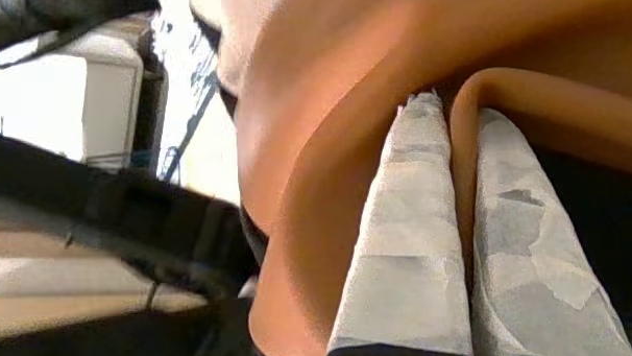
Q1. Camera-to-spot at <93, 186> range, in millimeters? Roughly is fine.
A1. 621

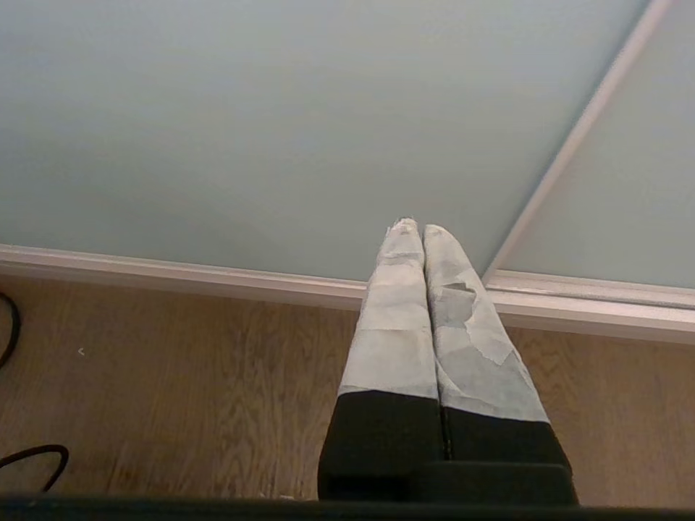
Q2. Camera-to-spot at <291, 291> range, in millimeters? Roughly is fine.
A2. 701

